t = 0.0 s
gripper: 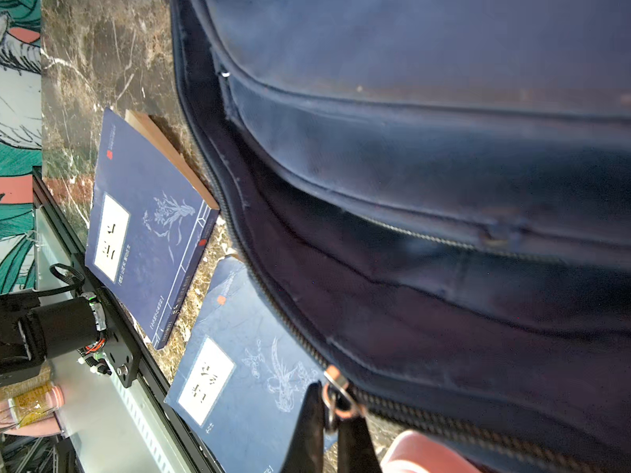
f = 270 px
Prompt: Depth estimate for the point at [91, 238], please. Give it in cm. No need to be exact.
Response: 30 cm

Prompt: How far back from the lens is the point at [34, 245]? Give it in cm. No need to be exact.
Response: 56 cm

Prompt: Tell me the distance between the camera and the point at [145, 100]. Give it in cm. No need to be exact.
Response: 26 cm

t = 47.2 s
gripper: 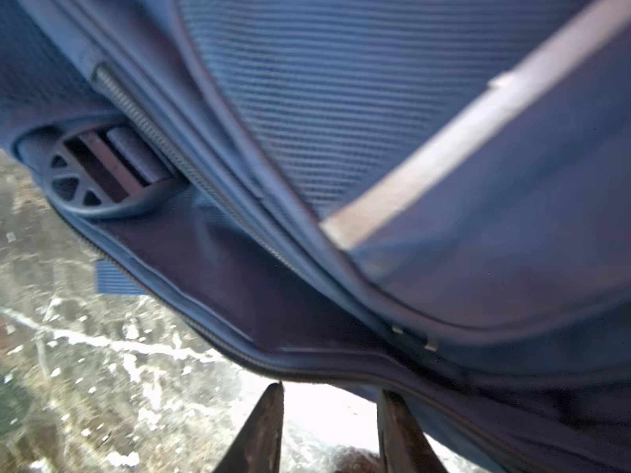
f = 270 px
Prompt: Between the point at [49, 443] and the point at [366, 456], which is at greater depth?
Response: the point at [49, 443]

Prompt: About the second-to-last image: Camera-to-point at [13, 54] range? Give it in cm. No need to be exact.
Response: 42 cm

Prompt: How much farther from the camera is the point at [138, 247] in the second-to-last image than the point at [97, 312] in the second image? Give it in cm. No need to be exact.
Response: 5 cm

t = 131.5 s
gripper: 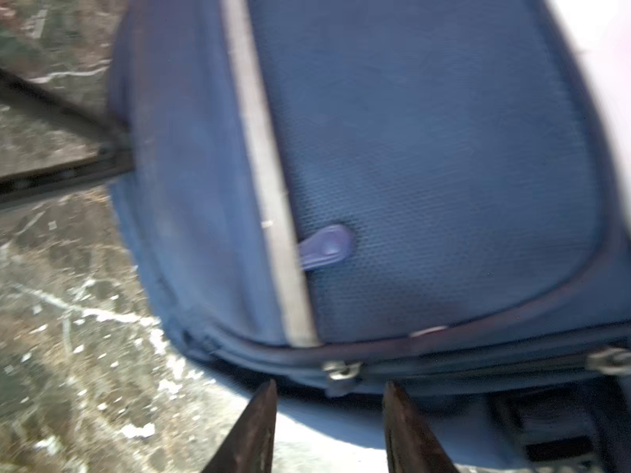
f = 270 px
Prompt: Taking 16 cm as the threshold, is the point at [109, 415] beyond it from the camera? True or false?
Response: true

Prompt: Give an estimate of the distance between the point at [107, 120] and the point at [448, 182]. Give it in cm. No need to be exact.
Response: 15 cm

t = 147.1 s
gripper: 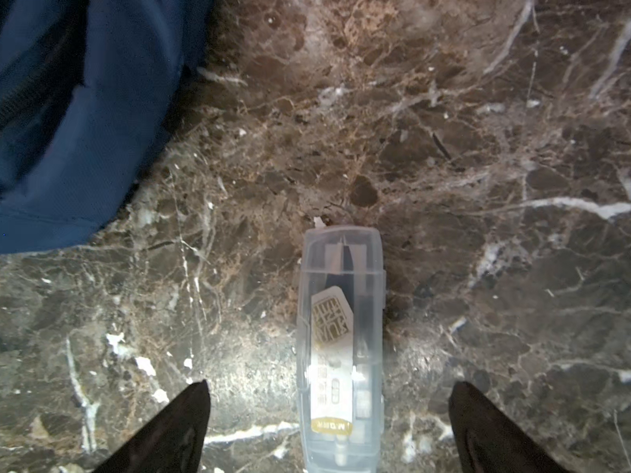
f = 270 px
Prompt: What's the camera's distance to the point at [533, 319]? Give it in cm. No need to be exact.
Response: 14 cm

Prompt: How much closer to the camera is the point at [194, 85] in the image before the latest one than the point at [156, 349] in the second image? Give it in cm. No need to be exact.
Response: 7 cm

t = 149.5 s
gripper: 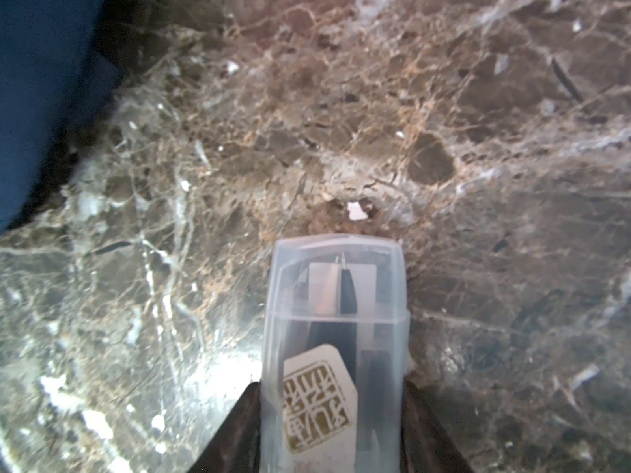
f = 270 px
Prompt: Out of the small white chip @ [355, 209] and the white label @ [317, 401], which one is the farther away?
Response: the small white chip

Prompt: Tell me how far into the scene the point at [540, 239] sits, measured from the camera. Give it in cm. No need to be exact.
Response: 9 cm

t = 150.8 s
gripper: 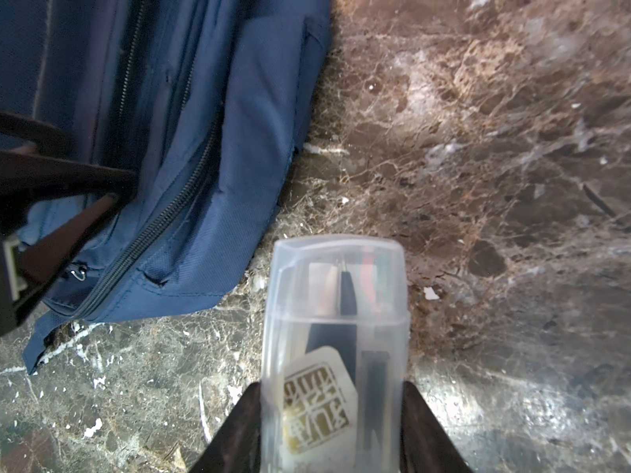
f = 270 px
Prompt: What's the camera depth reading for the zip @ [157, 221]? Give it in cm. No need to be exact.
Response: 13 cm

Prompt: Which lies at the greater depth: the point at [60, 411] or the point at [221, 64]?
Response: the point at [60, 411]

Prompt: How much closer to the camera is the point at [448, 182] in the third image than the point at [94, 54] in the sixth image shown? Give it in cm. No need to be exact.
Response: 5 cm

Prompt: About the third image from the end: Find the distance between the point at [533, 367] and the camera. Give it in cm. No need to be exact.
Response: 14 cm

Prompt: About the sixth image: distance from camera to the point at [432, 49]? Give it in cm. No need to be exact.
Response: 14 cm

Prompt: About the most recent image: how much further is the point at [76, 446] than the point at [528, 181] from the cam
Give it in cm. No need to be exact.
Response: 14 cm

